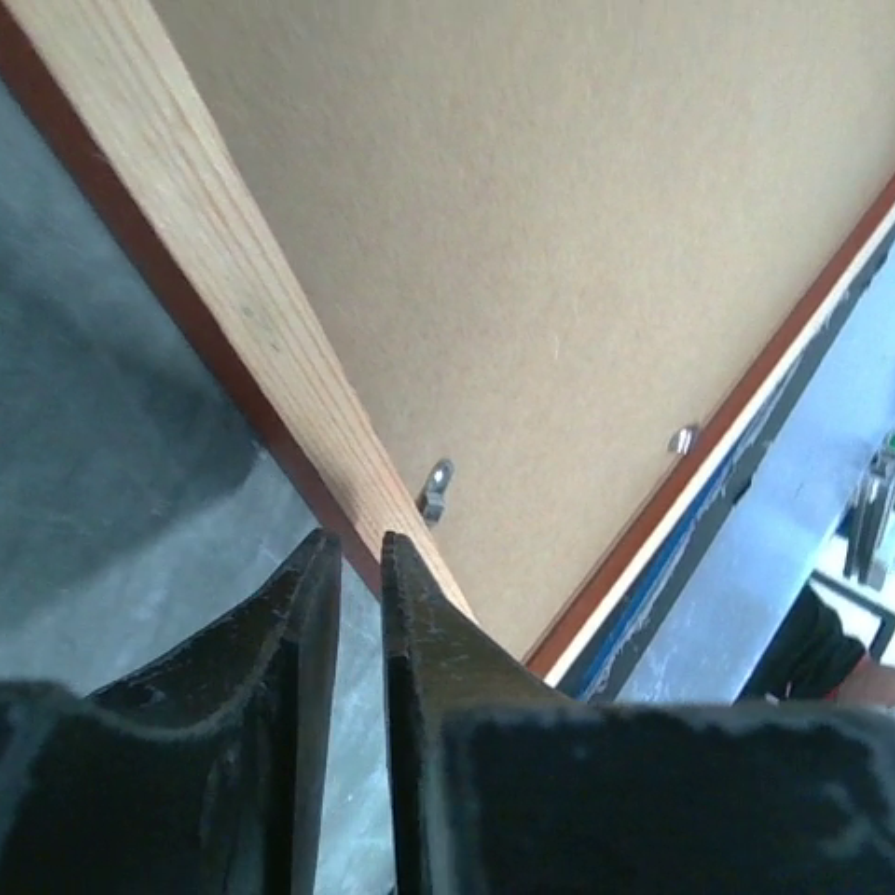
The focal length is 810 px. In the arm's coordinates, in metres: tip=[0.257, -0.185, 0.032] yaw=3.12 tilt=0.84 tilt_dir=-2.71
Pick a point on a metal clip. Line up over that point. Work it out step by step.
Metal clip: at (437, 487)
Where the gripper would land: (273, 490)
Error right in the image ≈ 0.042 m
Error up in the image ≈ -0.015 m
Image right, in the arm's axes = (cos(yaw), sin(yaw)) = (cos(3.12), sin(3.12)) = (-1.000, 0.022)
Image up, in the arm's axes = (-sin(yaw), cos(yaw)) = (-0.022, -1.000)
Move = error right * image right + error up * image up = 0.042 * (-1.000, 0.022) + (-0.015) * (-0.022, -1.000) = (-0.042, 0.016) m
New position = tip + move = (0.257, -0.185) + (-0.042, 0.016) = (0.215, -0.169) m
Length of the move = sqrt((-0.042)^2 + 0.016^2) = 0.045 m
Already lined up (within 0.02 m)? 0.045 >= 0.02, so no
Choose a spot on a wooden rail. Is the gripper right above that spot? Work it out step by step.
Wooden rail: at (219, 245)
Where the gripper would land: (273, 490)
Error right in the image ≈ -0.020 m
Error up in the image ≈ 0.061 m
Image right, in the arm's axes = (cos(yaw), sin(yaw)) = (cos(3.12), sin(3.12)) = (-1.000, 0.022)
Image up, in the arm's axes = (-sin(yaw), cos(yaw)) = (-0.022, -1.000)
Move = error right * image right + error up * image up = -0.020 * (-1.000, 0.022) + 0.061 * (-0.022, -1.000) = (0.019, -0.061) m
New position = tip + move = (0.257, -0.185) + (0.019, -0.061) = (0.276, -0.246) m
Length of the move = sqrt(0.019^2 + (-0.061)^2) = 0.064 m
Lined up (within 0.02 m)? 0.064 >= 0.02, so no
